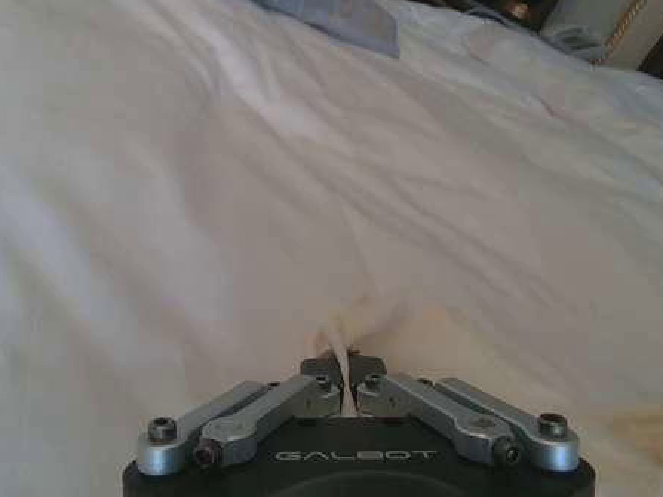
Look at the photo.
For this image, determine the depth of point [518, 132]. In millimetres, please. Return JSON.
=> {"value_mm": 749}
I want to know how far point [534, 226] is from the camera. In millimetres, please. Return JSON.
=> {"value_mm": 494}
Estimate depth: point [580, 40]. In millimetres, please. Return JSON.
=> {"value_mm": 2047}
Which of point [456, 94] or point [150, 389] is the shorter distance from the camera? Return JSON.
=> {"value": "point [150, 389]"}
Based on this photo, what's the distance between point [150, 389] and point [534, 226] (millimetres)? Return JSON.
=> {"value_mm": 380}
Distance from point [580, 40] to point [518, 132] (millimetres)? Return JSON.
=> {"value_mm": 1555}
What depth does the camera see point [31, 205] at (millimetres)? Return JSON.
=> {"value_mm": 236}
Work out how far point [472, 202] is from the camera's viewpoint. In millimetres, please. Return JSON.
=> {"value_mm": 475}
